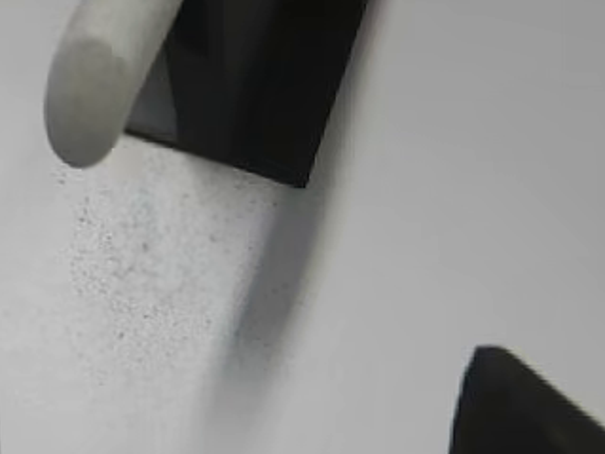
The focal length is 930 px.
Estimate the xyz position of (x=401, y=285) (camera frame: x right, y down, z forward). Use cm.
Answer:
(3.4, 2.0, 32.5)

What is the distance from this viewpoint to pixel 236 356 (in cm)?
31.3

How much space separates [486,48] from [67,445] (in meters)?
0.210

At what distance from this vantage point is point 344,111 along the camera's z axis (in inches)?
13.69

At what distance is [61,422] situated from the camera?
0.992 ft

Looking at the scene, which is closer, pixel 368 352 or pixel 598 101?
pixel 368 352

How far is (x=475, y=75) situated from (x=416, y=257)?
7.6 cm

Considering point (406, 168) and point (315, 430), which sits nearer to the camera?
point (315, 430)

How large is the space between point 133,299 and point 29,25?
0.389ft

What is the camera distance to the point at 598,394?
0.315 m

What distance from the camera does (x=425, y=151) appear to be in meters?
0.344

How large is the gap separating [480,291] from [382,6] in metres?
0.118

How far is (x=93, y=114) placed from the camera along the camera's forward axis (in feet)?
0.606

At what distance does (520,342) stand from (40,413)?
162 millimetres

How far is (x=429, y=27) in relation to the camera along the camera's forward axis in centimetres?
36.2

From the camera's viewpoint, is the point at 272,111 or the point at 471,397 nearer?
the point at 471,397

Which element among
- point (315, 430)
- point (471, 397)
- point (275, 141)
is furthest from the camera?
point (275, 141)

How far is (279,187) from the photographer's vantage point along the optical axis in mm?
336

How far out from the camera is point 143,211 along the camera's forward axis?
13.00 inches

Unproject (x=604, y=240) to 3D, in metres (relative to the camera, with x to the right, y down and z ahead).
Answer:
(0.105, 0.005, 0.335)

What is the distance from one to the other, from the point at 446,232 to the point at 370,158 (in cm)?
3.8

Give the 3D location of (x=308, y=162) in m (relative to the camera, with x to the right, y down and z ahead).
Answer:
(0.002, -0.023, 0.336)

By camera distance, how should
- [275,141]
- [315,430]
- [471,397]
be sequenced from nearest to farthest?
[471,397]
[315,430]
[275,141]
